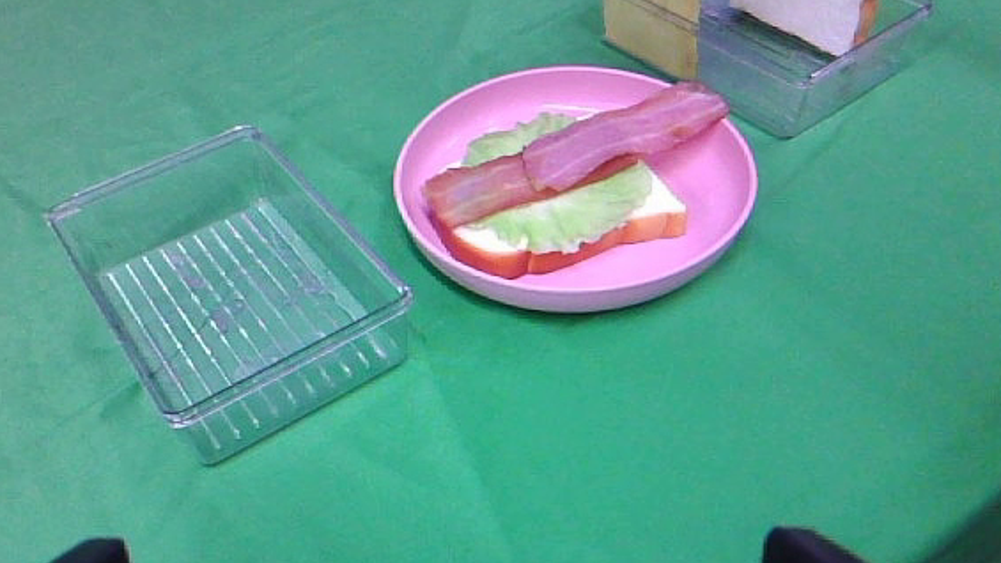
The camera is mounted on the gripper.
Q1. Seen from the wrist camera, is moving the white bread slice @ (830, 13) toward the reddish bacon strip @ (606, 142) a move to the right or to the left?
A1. Left

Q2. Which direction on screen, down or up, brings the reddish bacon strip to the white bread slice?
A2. Up

